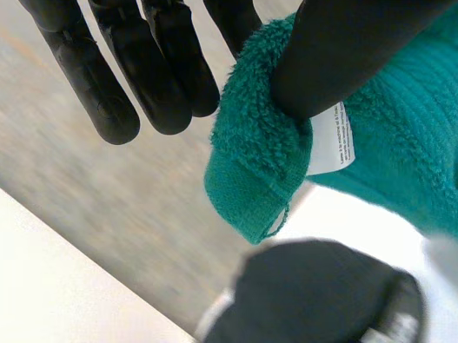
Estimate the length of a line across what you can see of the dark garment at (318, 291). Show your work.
True size ≈ 20.0 cm
Edges: (235, 291), (419, 291)
Apparent size = 419 − 235 = 184 px
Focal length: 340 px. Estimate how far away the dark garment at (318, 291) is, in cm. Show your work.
Depth = focal length × true size ÷ apparent size = 340 × 20.0 ÷ 184 = 37.0 cm
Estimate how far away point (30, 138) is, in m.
0.623
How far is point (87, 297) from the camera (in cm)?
53.1
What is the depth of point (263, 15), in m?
0.664
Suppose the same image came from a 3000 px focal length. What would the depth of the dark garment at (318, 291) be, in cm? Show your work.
Depth = focal length × true size ÷ apparent size = 3000 × 20.0 ÷ 184 = 326.1 cm
